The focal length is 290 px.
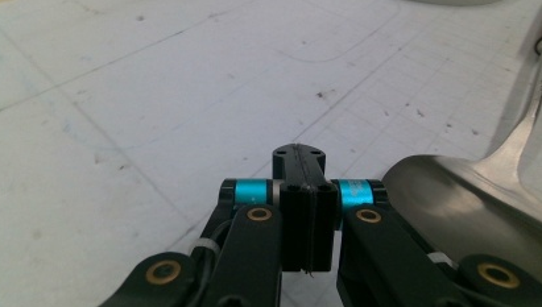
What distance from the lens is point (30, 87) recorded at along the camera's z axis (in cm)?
16.2

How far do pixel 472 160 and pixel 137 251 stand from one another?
16.3cm

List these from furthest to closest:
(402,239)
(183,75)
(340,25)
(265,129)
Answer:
(340,25)
(183,75)
(265,129)
(402,239)

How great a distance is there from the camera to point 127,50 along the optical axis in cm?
19.0

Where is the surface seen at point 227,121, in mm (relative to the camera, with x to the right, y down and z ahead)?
(-23, -17, 153)

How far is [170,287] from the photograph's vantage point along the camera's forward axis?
5.1cm

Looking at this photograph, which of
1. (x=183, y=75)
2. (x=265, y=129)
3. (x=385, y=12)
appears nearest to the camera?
(x=265, y=129)

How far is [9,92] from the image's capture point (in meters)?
0.157

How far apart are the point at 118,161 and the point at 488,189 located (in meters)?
0.165

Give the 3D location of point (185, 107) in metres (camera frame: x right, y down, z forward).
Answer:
(-0.048, -0.026, 0.158)

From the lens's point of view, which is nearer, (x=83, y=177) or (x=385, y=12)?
(x=83, y=177)

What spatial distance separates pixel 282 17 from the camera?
0.231 meters

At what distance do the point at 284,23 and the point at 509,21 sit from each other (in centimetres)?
19.8

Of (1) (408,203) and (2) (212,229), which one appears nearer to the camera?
(2) (212,229)

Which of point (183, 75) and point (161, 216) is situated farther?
point (183, 75)

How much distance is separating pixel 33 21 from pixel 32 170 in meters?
0.148

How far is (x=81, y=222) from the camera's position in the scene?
113 millimetres

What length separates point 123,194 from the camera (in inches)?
4.81

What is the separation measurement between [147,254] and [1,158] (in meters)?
0.089

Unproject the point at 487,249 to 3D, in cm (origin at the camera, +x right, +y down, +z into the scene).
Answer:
(7.6, 3.4, 10.1)

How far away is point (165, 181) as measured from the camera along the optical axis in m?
0.128

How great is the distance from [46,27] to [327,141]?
0.713 ft

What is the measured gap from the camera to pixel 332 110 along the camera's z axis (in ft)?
0.540
